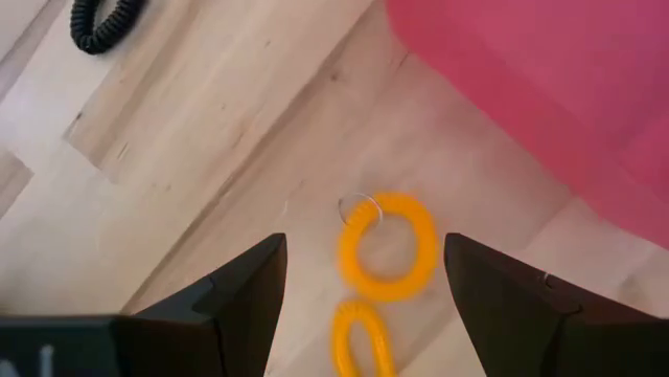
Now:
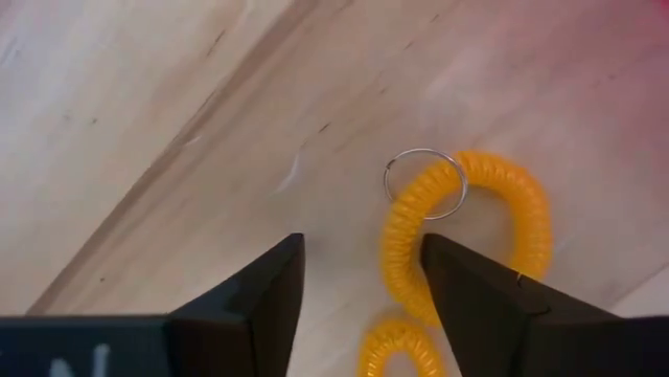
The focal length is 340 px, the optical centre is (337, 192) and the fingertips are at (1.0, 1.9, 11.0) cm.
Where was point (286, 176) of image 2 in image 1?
[281, 212]
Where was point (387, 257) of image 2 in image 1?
[342, 259]
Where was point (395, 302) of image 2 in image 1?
[351, 289]
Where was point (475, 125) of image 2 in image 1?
[387, 177]
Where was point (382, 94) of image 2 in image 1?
[333, 162]
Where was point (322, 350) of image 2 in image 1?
[306, 328]
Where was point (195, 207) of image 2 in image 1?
[228, 235]
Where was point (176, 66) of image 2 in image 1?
[216, 154]
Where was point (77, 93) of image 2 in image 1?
[160, 172]
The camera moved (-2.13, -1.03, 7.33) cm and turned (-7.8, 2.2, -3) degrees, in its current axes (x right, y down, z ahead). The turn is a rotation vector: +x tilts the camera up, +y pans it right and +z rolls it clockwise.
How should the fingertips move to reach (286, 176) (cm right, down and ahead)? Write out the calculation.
Same point in image 1: (281, 212)
Lens distortion: small, but the parallax is too slight for a reliable depth
Depth by eye: about 10.9 cm
Right of the camera = (x - centre x) * depth / focal length = (286 - 337) * 10.9 / 340 = -1.6 cm
Down from the camera = (y - centre y) * depth / focal length = (176 - 192) * 10.9 / 340 = -0.5 cm
Offset = (right, down, depth) - fingertips = (-1.6, -0.5, 10.9) - (1.0, 1.9, 11.0) = (-2.6, -2.4, -0.1) cm
Would the fingertips close on that exact spot? no
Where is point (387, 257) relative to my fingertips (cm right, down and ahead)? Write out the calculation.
Same point in image 1: (342, 259)
Lens distortion: small
Corrected for the turn = (342, 259) rotated by (7.8, -2.2, 3) degrees = (327, 212)
Shift in x = 327 - 387 = -60 px
Pixels from centre = 327 - 337 = -10 px
Depth = (focal length * move right - pixels from centre * move ahead) / shift = (340 * (-2.13) - (-10) * 7.33) / (-60) = (-724.2 - (-73.3)) / (-60) = -650.9 / (-60) = 10.8 cm
Right of the camera = (x - centre x) * depth / focal length = (387 - 337) * 10.8 / 340 = 1.6 cm
Down from the camera = (y - centre y) * depth / focal length = (257 - 192) * 10.8 / 340 = 2.1 cm
Offset = (right, down, depth) - fingertips = (1.6, 2.1, 10.8) - (1.0, 1.9, 11.0) = (0.6, 0.2, -0.2) cm
Would the fingertips close on that exact spot? yes
